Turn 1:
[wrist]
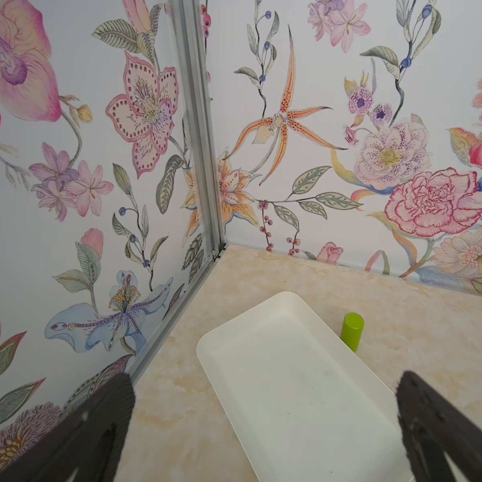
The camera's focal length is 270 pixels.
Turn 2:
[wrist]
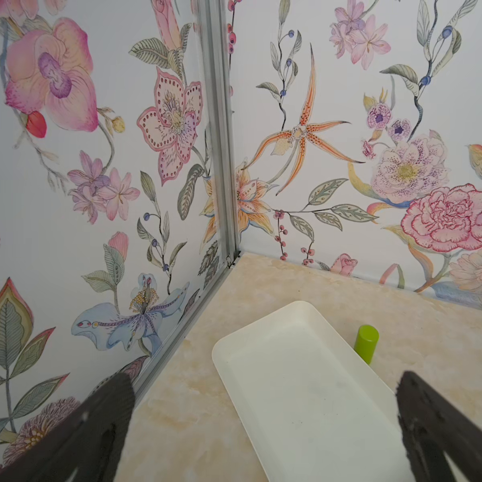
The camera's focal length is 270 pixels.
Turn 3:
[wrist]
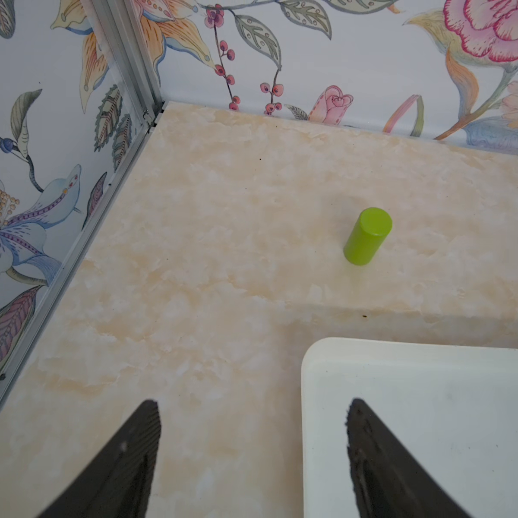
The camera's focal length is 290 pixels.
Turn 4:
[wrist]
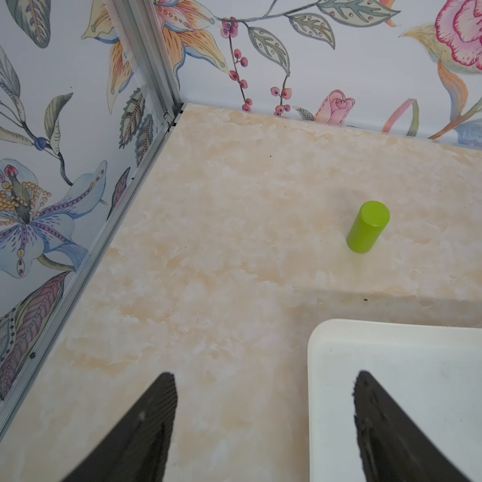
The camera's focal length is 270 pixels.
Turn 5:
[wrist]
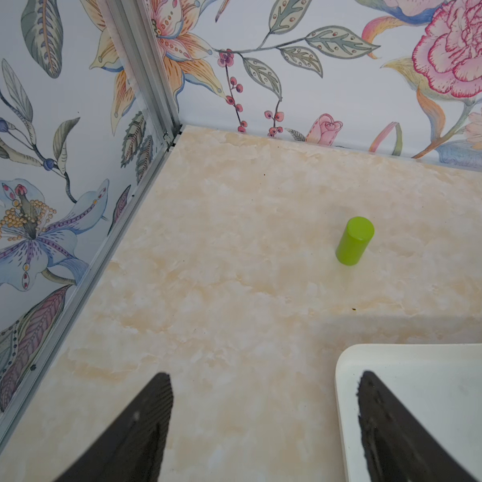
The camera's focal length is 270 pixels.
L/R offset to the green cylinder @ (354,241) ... Right: 95 mm
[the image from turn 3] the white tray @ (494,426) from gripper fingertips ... 254 mm
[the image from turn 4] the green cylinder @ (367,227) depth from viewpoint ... 270 mm
